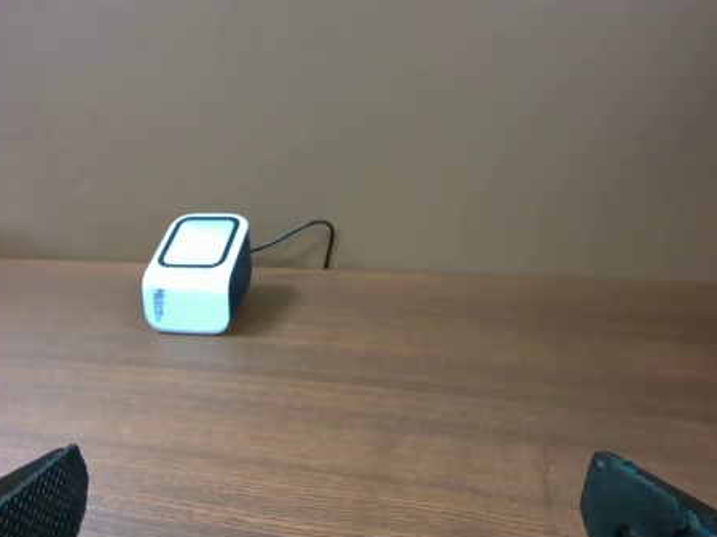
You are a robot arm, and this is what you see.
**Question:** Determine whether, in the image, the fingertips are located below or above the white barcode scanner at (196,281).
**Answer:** below

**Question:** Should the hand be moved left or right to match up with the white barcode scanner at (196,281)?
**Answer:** left

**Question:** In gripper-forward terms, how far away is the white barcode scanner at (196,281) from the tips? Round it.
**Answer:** 0.38 m

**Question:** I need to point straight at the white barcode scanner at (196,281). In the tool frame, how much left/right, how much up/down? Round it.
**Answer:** 0.13 m left, 0.13 m down

